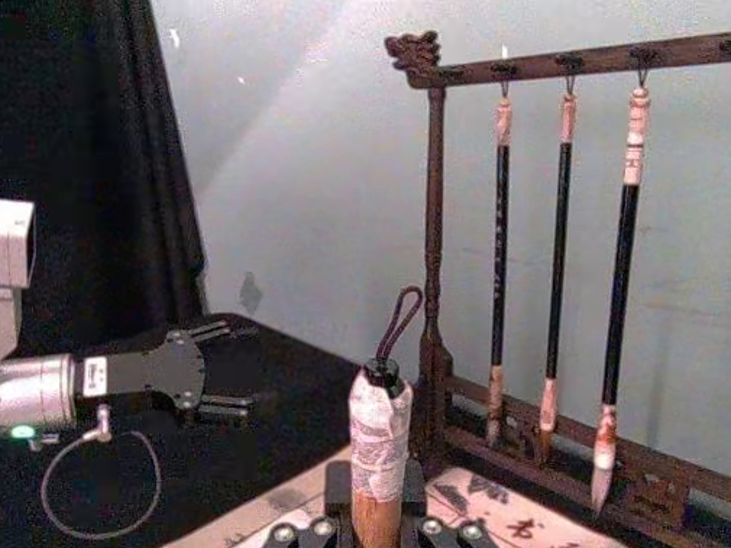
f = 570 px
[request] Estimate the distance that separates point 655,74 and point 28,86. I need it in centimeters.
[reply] Somewhere around 88 centimeters.
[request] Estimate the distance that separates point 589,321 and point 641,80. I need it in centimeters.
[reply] Somewhere around 25 centimeters.
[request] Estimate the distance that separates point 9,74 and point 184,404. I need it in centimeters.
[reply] Somewhere around 73 centimeters.
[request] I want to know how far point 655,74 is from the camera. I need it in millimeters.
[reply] Close to 423 millimeters.
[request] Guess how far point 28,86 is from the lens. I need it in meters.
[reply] Depth: 0.88 meters.
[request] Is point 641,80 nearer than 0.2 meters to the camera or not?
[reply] Nope.
